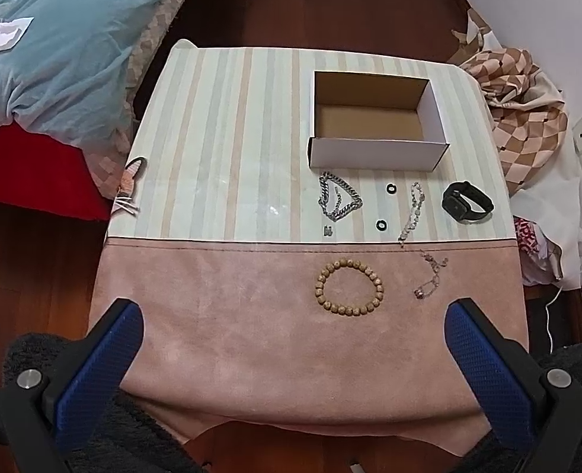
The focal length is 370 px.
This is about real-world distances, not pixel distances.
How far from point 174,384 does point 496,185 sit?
1.703 ft

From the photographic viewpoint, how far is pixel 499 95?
2.725ft

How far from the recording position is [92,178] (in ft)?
2.007

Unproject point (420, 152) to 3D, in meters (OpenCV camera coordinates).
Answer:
(0.170, -0.108, 0.446)

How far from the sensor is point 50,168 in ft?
1.924

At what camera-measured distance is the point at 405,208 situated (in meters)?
0.471

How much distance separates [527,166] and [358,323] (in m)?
0.680

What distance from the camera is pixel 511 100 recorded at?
32.29 inches

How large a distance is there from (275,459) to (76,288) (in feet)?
2.209

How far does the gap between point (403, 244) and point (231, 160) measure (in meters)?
0.260

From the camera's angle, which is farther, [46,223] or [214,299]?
[46,223]

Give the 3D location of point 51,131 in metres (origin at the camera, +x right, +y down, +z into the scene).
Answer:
(-0.368, -0.150, 0.452)

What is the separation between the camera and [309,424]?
38.8 cm

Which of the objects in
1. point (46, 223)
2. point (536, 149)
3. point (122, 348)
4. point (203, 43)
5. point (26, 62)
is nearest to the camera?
point (122, 348)

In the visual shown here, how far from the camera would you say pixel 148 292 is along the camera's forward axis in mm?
428

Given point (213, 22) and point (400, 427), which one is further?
point (213, 22)

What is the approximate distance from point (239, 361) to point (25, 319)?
829mm

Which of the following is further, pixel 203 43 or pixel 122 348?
pixel 203 43

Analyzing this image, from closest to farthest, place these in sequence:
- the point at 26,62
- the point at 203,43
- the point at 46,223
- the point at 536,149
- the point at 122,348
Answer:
the point at 122,348, the point at 26,62, the point at 536,149, the point at 46,223, the point at 203,43

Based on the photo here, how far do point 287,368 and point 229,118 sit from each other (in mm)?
364

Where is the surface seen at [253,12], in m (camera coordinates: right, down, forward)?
(-0.157, -0.906, 1.277)

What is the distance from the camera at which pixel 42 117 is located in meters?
0.436

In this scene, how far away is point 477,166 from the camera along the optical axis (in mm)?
496
